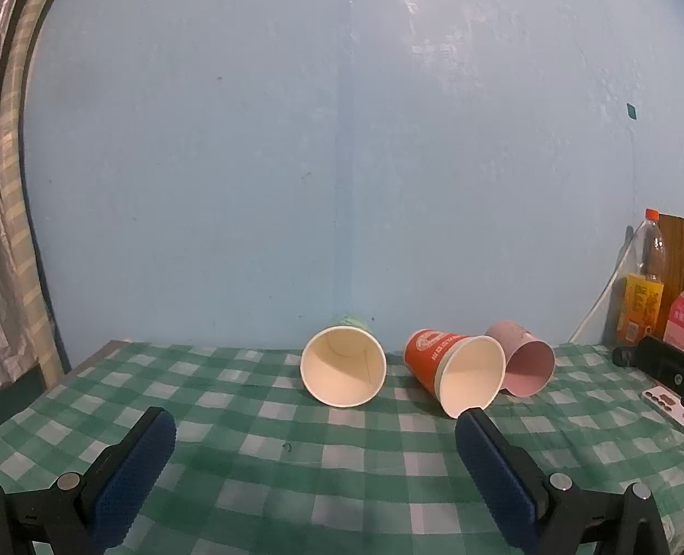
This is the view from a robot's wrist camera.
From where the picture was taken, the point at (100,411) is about 27 cm away.
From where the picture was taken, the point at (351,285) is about 47 cm away.
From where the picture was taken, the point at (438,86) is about 41 cm away.
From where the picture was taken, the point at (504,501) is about 6 cm away.
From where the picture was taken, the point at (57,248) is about 43 cm away.
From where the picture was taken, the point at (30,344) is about 37 cm away.
